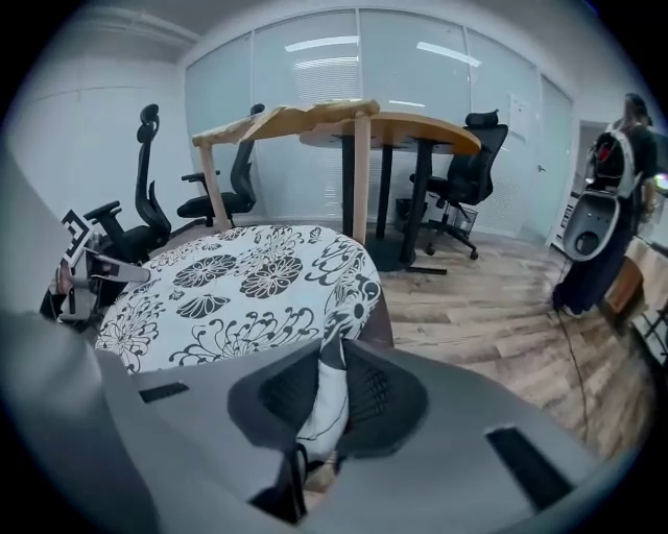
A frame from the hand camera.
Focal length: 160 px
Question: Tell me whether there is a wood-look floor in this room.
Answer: Yes, there is.

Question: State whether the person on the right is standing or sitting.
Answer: Standing

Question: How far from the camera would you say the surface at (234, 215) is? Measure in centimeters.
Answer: 184.7 cm

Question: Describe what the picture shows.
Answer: A wide-angle view from a gripper shows an office with black swivel chairs, a wooden-topped table, patterned black-and-white fabric in front, and a person standing on the right.

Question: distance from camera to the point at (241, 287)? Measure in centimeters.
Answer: 17.7 cm

